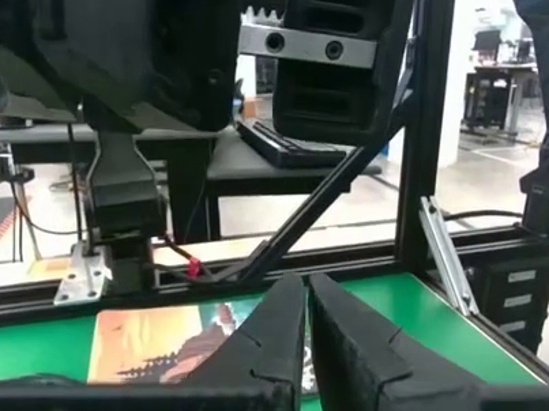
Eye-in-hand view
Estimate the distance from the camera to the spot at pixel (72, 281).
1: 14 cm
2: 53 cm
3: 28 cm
2: 53 cm
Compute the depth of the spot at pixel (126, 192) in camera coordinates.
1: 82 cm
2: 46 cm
2: 46 cm
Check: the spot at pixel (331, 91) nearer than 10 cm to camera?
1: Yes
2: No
2: No
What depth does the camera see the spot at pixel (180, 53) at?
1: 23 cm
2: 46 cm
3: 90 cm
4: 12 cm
4: 12 cm
